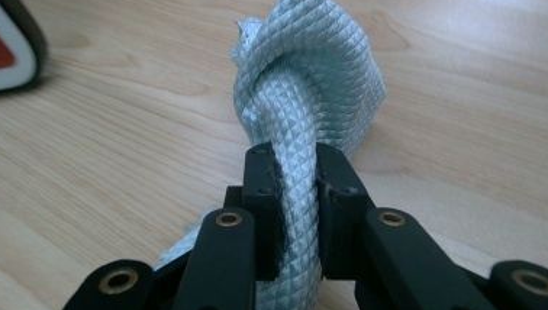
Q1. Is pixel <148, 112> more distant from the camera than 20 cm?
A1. No

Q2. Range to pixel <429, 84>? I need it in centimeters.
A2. ~14.3 cm

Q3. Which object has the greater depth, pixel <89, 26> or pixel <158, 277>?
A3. Pixel <89, 26>

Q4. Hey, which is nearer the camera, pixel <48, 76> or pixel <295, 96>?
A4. Pixel <295, 96>

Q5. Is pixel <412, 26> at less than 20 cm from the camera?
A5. Yes

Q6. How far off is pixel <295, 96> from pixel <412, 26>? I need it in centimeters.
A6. ~10.2 cm

